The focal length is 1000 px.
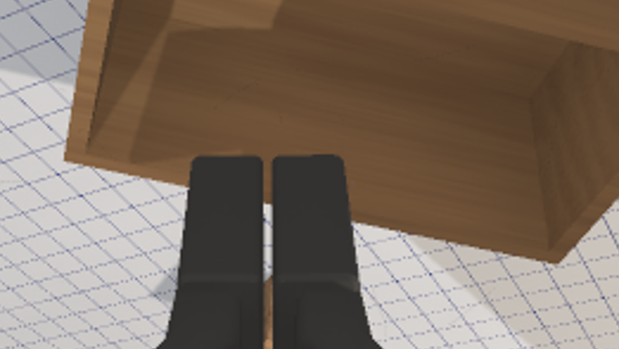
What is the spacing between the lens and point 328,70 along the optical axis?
239mm

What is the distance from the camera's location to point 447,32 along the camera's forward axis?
0.770 feet

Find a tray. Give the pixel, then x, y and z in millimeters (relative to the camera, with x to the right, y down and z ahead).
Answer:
[380,65], at (17, -27, 244)

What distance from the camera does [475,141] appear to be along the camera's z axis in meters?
0.238

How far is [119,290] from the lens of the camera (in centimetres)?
34.0

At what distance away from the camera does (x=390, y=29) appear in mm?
235
